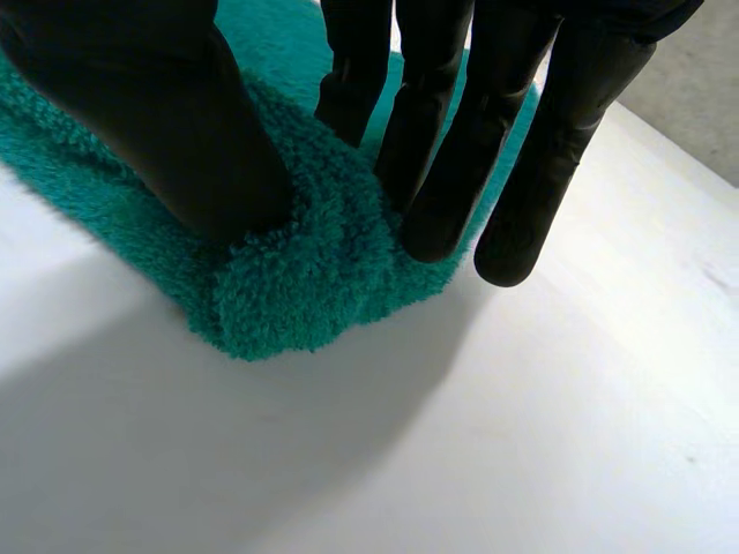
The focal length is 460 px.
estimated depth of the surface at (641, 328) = 8 inches
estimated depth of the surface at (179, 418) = 4 inches
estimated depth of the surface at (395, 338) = 5 inches
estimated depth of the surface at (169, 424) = 4 inches
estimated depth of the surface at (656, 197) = 15 inches
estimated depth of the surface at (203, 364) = 4 inches
